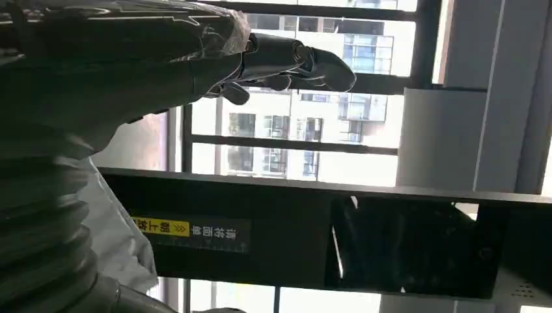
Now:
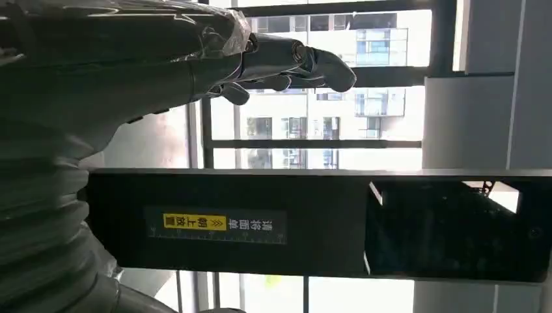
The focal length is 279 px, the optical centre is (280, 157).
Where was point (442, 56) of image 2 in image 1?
[423, 68]
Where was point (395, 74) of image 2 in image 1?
[378, 82]
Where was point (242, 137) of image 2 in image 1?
[223, 133]
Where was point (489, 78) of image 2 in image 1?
[466, 93]
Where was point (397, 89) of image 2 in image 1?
[379, 96]
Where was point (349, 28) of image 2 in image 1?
[338, 31]
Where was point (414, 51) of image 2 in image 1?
[398, 59]
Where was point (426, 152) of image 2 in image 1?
[400, 161]
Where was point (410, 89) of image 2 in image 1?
[391, 97]
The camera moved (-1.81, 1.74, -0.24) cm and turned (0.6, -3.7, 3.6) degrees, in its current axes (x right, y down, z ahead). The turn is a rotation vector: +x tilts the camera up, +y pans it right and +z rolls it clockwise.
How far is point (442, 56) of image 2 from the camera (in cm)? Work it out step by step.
In image 1: (423, 68)
Lens distortion: small
Corrected for the turn = (423, 68) rotated by (-0.6, 3.7, -3.6) degrees = (440, 58)
Parallax in x = 440 - 442 = -2 px, too small to triangulate
Estimated depth: about 226.1 cm
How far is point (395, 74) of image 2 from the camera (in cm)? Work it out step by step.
In image 1: (378, 82)
Lens distortion: small
Corrected for the turn = (378, 82) rotated by (-0.6, 3.7, -3.6) degrees = (393, 77)
Parallax in y = 77 - 74 = 3 px, too small to triangulate
Estimated depth: about 239.6 cm
